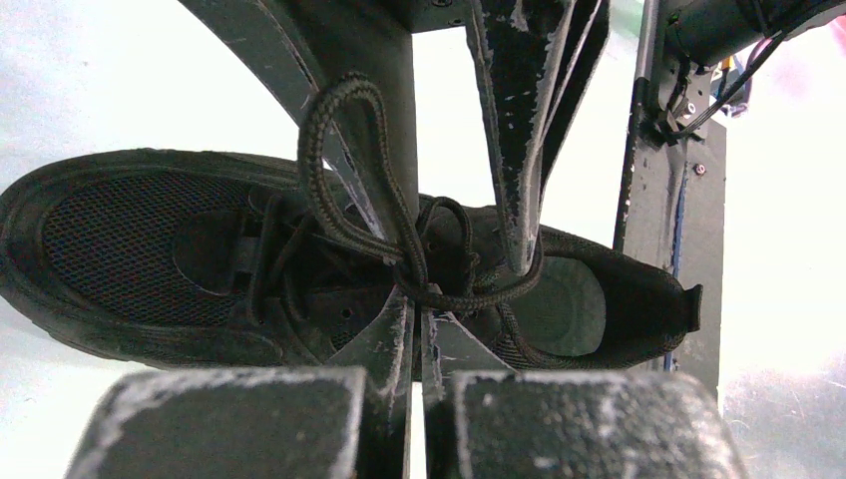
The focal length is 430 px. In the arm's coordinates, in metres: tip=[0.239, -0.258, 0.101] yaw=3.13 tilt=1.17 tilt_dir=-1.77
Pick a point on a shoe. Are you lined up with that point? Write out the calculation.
Shoe: pixel (157, 269)
Going straight down, the gripper lands at: (350, 312)
Error right in the picture ≈ -0.083 m
Error up in the picture ≈ 0.006 m
Picture right, in the arm's axes = (cos(yaw), sin(yaw)) = (cos(3.13), sin(3.13)) = (-1.000, 0.012)
Picture up, in the arm's axes = (-sin(yaw), cos(yaw)) = (-0.012, -1.000)
Move = error right · picture right + error up · picture up = -0.083 · (-1.000, 0.012) + 0.006 · (-0.012, -1.000) = (0.083, -0.007) m
New position = tip + move = (0.239, -0.258) + (0.083, -0.007) = (0.322, -0.265) m
Length of the move = √(0.083² + (-0.007)²) = 0.083 m
Lined up (within 0.02 m)? 0.083 ≥ 0.02, so no
